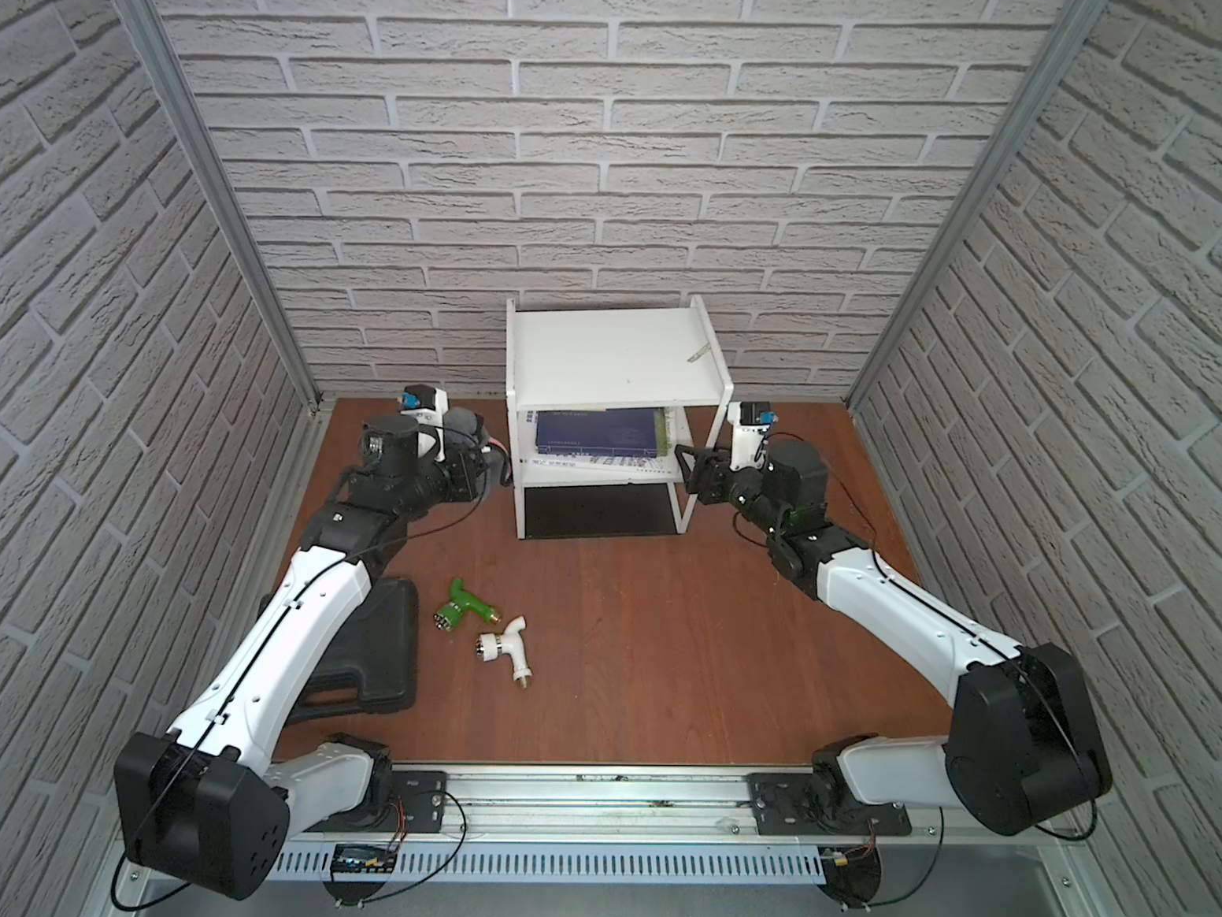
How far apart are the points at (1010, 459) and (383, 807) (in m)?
0.984
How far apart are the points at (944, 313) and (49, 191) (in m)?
1.274
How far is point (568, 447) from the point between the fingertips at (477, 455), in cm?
15.8
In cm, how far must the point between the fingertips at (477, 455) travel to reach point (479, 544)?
26.8
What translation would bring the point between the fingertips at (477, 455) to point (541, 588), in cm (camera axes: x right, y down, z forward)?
8.3, 22.3, 17.1
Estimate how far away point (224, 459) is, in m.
0.943
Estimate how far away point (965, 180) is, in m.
0.899
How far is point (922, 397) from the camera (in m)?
1.046
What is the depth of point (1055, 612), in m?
0.768
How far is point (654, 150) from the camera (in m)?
0.870
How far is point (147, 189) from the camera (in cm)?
76.2
